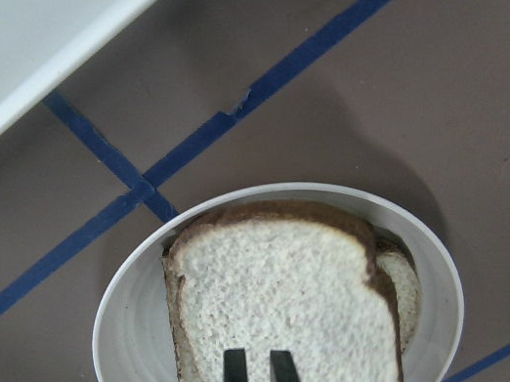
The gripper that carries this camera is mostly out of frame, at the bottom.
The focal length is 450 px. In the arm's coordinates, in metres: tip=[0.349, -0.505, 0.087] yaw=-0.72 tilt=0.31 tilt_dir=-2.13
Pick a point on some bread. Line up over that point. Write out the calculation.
Bread: pixel (266, 275)
Where the gripper would land: (242, 293)
Gap right in the image ≈ 0.011 m
Gap up in the image ≈ 0.008 m
Image right, in the arm's axes = (cos(yaw), sin(yaw)) = (cos(-0.72), sin(-0.72)) = (0.752, -0.659)
Image up, in the arm's axes = (-sin(yaw), cos(yaw)) = (0.659, 0.752)
Move = gap right × image right + gap up × image up = 0.011 × (0.752, -0.659) + 0.008 × (0.659, 0.752) = (0.014, -0.001) m
New position = tip + move = (0.349, -0.505) + (0.014, -0.001) = (0.363, -0.506) m
Distance to move = √(0.014² + (-0.001)²) = 0.014 m
Lined up before the move (within 0.02 m)? 0.014 < 0.02, so yes
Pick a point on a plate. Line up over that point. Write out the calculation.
Plate: pixel (134, 347)
Where the gripper would land: (242, 293)
Gap right in the image ≈ -0.058 m
Gap up in the image ≈ -0.049 m
Image right, in the arm's axes = (cos(yaw), sin(yaw)) = (cos(-0.72), sin(-0.72)) = (0.752, -0.659)
Image up, in the arm's axes = (-sin(yaw), cos(yaw)) = (0.659, 0.752)
Move = gap right × image right + gap up × image up = -0.058 × (0.752, -0.659) + (-0.049) × (0.659, 0.752) = (-0.076, 0.001) m
New position = tip + move = (0.349, -0.505) + (-0.076, 0.001) = (0.273, -0.504) m
Distance to move = √((-0.076)² + 0.001²) = 0.076 m
Lined up before the move (within 0.02 m)? 0.076 ≥ 0.02, so no
